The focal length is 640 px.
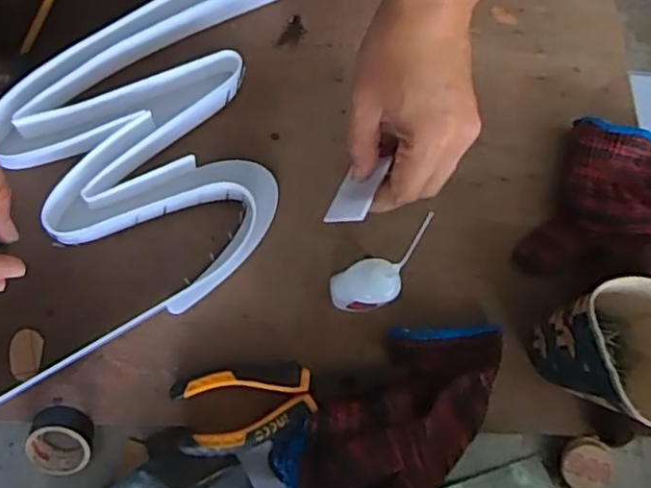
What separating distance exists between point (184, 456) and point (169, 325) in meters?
0.088

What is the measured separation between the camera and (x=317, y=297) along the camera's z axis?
0.489 meters

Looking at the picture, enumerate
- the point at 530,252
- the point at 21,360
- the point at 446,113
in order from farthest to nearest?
the point at 530,252, the point at 21,360, the point at 446,113

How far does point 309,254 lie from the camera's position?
49.0 cm

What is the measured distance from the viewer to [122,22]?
466mm

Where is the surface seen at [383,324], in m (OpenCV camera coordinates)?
(0.037, 0.055, 0.489)

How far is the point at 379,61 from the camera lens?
0.397m

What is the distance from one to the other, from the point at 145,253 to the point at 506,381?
27.6 cm

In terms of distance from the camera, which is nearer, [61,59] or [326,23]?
[61,59]

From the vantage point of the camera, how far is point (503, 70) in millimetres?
553

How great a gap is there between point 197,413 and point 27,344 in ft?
0.433

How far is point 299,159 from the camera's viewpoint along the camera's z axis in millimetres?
502

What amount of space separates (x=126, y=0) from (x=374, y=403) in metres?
0.376

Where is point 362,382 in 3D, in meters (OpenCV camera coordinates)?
(0.020, 0.092, 0.468)

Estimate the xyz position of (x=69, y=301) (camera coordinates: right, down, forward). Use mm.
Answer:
(-192, 43, 461)

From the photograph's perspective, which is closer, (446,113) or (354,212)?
(446,113)

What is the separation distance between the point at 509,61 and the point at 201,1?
0.262m

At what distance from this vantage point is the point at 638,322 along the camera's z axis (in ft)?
1.560

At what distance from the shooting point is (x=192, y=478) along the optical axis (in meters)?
0.442

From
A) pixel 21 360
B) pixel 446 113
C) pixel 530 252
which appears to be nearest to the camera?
pixel 446 113

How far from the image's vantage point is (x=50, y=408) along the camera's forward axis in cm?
43.8

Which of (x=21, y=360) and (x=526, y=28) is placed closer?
(x=21, y=360)

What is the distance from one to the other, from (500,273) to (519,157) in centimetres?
9.6
